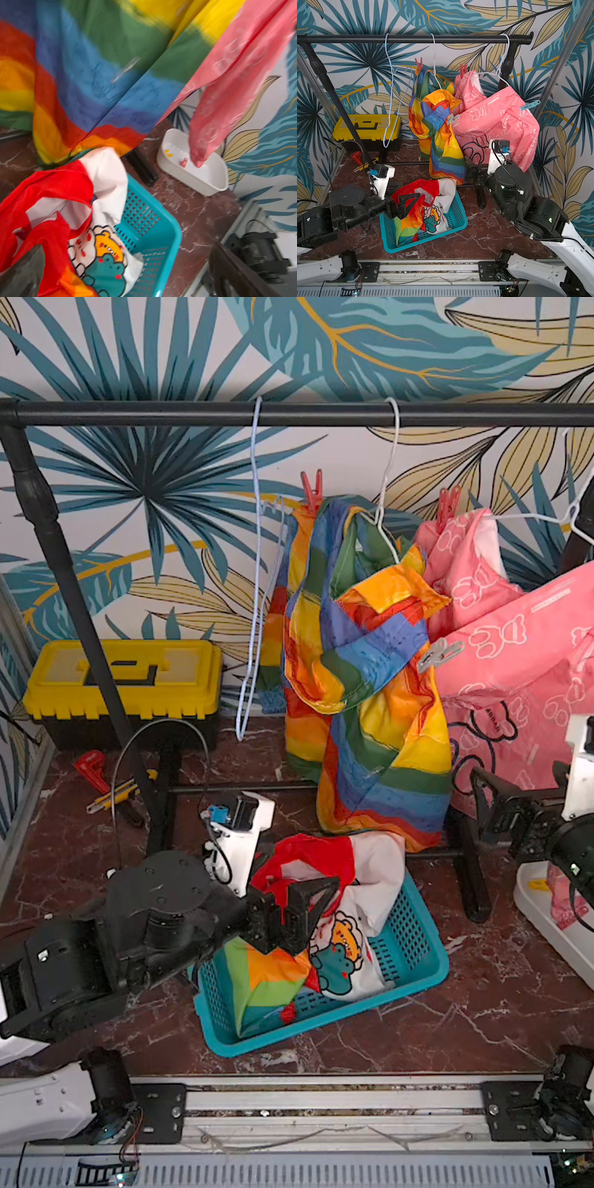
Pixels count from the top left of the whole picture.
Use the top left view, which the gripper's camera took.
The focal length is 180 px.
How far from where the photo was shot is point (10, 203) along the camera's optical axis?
0.23 metres

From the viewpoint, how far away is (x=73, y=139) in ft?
0.98

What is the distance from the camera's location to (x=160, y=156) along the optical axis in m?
0.58

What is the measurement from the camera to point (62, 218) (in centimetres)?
27.2

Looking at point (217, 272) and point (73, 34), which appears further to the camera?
point (73, 34)

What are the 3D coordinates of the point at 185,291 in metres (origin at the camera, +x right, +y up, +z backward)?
(0.080, -0.302, -0.409)

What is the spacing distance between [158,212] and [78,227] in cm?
16.3

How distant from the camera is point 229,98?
41.2 centimetres

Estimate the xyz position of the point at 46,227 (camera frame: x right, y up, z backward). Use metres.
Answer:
(-0.148, -0.106, -0.237)

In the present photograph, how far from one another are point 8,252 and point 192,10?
34.3cm

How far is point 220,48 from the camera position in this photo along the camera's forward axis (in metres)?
0.36

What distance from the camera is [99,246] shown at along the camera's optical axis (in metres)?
0.30

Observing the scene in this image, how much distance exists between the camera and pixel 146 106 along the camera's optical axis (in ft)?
0.84

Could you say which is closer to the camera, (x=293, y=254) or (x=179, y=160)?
(x=293, y=254)

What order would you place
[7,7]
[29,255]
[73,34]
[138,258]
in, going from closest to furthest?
[29,255]
[73,34]
[7,7]
[138,258]

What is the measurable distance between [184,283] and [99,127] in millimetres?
387

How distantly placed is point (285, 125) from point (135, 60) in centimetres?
58.8
